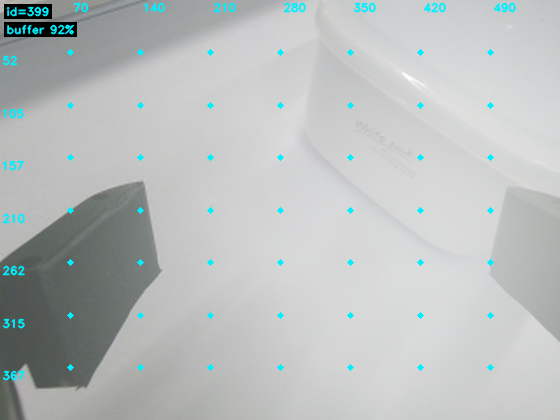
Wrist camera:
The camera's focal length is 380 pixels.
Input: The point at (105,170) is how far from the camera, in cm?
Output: 16.0 cm.
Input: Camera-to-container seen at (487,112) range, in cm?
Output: 10.9 cm.
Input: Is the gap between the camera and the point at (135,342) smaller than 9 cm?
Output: Nope.
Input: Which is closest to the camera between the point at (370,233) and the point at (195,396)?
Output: The point at (195,396).
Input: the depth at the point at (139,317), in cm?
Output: 12.9 cm.
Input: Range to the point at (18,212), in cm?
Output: 14.5 cm.
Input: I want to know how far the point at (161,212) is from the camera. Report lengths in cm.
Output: 15.2 cm.
